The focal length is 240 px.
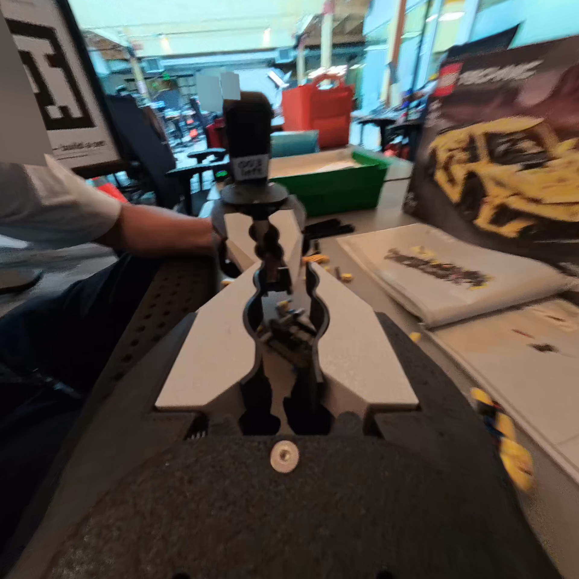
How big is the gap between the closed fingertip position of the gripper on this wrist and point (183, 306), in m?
0.222

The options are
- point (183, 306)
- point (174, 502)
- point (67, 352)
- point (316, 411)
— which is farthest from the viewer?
point (67, 352)

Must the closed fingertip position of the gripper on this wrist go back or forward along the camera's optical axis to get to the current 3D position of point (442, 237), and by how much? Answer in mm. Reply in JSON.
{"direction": "forward", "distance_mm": 310}

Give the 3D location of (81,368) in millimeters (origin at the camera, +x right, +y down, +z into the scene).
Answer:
(-359, 137, 421)

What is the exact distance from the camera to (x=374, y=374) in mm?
71

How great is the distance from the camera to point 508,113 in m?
0.337

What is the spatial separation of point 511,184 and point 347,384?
0.448 metres

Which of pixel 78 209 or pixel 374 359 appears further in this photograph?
pixel 78 209

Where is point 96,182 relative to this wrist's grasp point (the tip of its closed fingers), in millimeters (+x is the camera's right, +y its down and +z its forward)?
(-1733, -943, 2026)

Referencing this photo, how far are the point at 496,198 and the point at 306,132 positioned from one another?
0.861 meters

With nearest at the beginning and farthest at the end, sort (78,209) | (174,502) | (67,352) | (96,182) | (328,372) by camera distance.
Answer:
(174,502) < (328,372) < (78,209) < (67,352) < (96,182)

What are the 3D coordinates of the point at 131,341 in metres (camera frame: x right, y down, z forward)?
(-0.180, 0.060, 0.277)

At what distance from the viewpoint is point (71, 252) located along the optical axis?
6.635 feet

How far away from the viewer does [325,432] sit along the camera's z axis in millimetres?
207

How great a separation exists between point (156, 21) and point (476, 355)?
6.924 meters

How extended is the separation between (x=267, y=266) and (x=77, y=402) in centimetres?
36.8

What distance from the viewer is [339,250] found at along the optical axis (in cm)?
45.7

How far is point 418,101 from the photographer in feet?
10.275

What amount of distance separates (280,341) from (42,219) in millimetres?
382

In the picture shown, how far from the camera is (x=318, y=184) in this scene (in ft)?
1.758

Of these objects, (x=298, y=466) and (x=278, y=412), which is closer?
(x=298, y=466)

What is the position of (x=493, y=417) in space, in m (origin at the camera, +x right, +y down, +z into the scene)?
(0.157, 0.099, 0.187)

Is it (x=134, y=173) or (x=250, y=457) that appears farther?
(x=134, y=173)

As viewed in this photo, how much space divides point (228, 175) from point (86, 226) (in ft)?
2.091

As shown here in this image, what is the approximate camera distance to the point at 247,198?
9.89 inches

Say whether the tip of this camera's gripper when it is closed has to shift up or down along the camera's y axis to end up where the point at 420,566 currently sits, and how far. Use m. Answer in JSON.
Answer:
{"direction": "down", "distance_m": 0.058}

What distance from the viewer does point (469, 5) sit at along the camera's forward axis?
3976 mm
